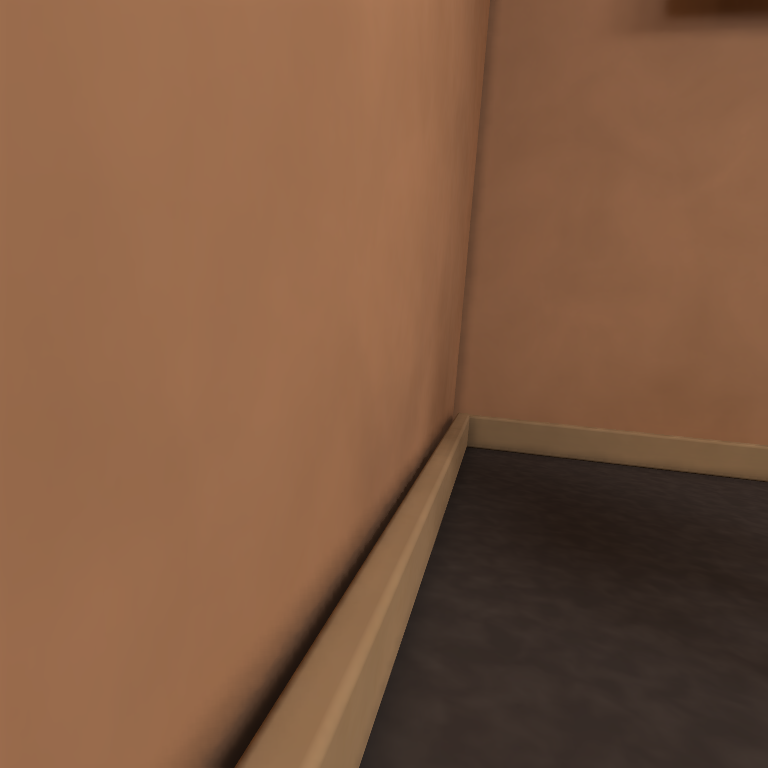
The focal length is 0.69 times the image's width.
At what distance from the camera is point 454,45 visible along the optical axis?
115.2 cm

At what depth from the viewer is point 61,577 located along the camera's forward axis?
0.678ft

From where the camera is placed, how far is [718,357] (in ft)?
6.24

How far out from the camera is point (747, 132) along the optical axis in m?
1.84

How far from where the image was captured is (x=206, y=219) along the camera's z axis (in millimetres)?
281

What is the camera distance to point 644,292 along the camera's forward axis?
1.94 meters

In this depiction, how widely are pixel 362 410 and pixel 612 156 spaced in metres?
1.75

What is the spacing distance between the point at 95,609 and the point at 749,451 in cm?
206.5

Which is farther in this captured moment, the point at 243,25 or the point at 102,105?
the point at 243,25

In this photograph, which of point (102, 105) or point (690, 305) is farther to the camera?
point (690, 305)

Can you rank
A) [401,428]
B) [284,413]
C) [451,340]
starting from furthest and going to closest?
[451,340] → [401,428] → [284,413]

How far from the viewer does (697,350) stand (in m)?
1.92

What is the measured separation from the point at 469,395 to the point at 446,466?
966 mm

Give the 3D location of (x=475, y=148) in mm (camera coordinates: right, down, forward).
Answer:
(333, -857, 1963)

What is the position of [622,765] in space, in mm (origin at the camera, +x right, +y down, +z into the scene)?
(224, 359, 508)

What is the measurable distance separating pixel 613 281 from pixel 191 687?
6.482 feet

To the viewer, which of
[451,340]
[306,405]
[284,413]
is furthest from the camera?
[451,340]

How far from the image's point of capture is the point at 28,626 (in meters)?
0.19

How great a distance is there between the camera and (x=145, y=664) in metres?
0.27

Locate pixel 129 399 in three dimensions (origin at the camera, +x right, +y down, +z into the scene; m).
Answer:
(-0.111, 0.007, 0.235)

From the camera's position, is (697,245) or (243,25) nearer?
(243,25)

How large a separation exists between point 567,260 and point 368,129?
1.59 metres

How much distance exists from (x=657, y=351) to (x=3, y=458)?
209.1cm
